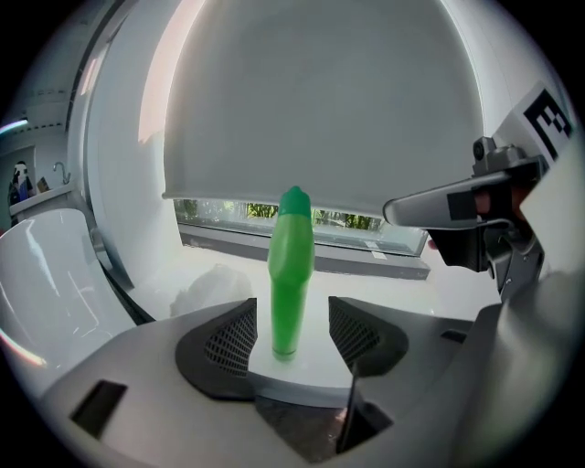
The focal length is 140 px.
Q1. I want the one farther from the camera, the surface at (275, 191) or the surface at (377, 297).
A1. the surface at (377, 297)

Q2. i need the depth for the surface at (376, 168)
A2. 19.0 cm

Q3. How distant is the surface at (374, 156) from the surface at (377, 297)?
A3. 30.9 cm

Q4. What's the range from the camera to the surface at (181, 140)?
A4. 23.0 cm

Q5. What's the camera depth reading for the surface at (287, 186)?
A5. 22.7 cm

Q6. How far would I have to move to get from the surface at (376, 168) to the surface at (275, 191) in a straight line?
A6. 17.2 cm

Q7. What distance separates the surface at (181, 140) from the surface at (287, 186)?
A7. 28.0 cm

Q8. Give me the depth of the surface at (331, 122).
A8. 18.1 cm

